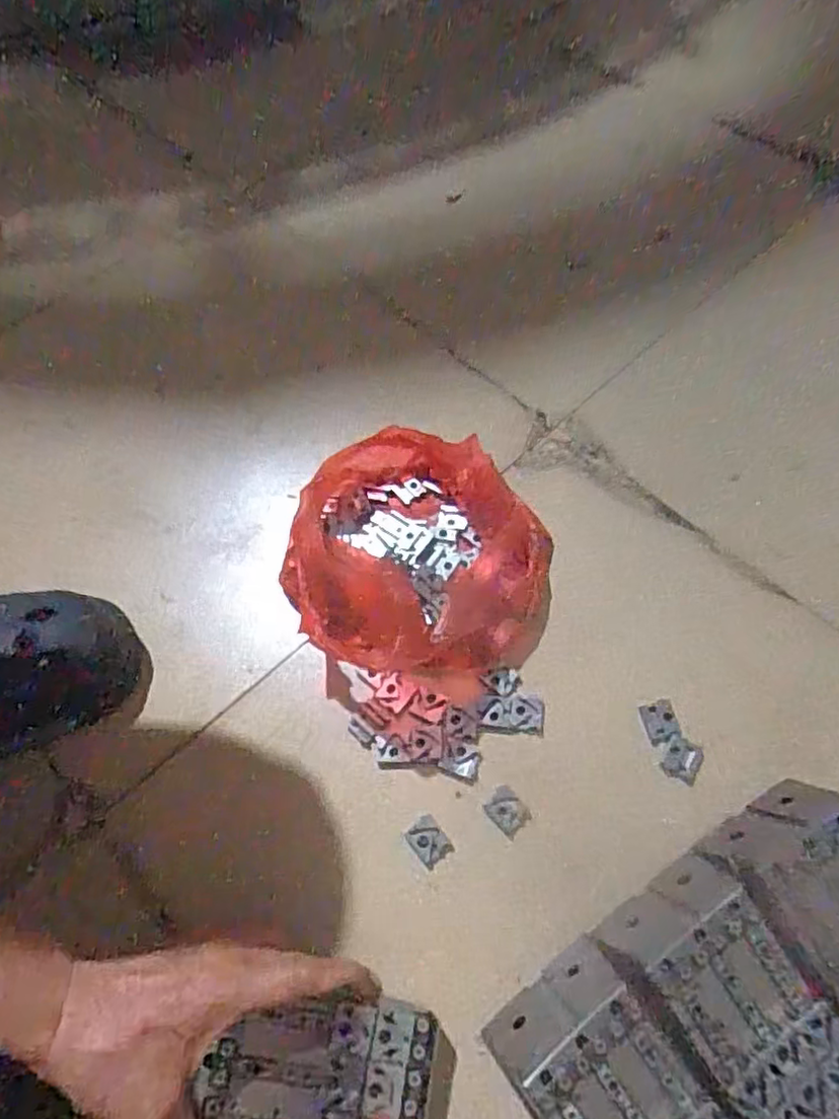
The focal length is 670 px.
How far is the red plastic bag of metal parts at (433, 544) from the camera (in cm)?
52.2
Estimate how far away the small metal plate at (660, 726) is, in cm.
48.6
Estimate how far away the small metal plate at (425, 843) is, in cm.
45.6
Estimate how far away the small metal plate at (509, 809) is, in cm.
46.4
